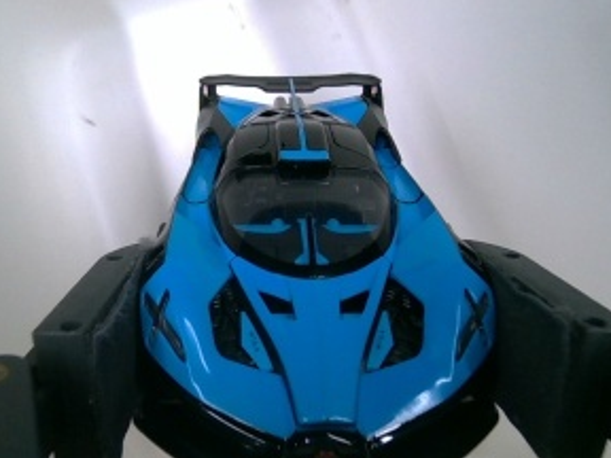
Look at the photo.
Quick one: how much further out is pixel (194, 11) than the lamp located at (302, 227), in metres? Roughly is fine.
no lamp in this image
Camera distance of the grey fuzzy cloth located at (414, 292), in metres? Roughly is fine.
no grey fuzzy cloth in view
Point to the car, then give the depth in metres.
(306, 259), 0.08 m
